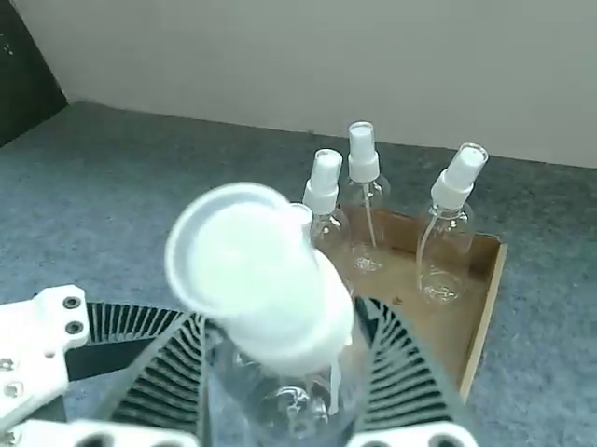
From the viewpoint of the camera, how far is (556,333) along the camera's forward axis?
0.32 meters

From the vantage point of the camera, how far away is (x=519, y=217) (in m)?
0.40

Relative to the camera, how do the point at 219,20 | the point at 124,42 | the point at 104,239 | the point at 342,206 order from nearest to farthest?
1. the point at 342,206
2. the point at 104,239
3. the point at 219,20
4. the point at 124,42

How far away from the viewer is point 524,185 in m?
0.43

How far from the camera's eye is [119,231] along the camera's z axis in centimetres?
46.2

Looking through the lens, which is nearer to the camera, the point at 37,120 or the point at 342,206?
the point at 342,206

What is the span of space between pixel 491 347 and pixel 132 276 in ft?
1.07

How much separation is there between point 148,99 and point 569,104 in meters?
0.55

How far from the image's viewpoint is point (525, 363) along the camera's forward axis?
0.30 metres

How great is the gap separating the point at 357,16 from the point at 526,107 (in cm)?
19.4

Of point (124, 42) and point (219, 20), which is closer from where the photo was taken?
point (219, 20)

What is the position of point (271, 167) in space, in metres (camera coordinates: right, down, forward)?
(-0.046, -0.069, 0.512)

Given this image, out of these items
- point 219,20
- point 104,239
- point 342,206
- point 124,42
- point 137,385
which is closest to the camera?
point 137,385

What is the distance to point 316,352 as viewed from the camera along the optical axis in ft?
0.33

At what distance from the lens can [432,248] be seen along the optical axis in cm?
31.7

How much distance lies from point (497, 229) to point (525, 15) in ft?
0.63

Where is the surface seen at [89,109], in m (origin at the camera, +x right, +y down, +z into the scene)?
(-0.358, -0.186, 0.686)

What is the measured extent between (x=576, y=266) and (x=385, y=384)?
339 mm

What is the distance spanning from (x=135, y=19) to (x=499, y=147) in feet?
1.56

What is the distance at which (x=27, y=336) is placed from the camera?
0.409 ft

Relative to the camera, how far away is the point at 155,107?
643 mm

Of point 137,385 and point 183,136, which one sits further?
point 183,136

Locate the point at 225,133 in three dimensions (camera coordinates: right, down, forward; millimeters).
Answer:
(-116, -125, 582)
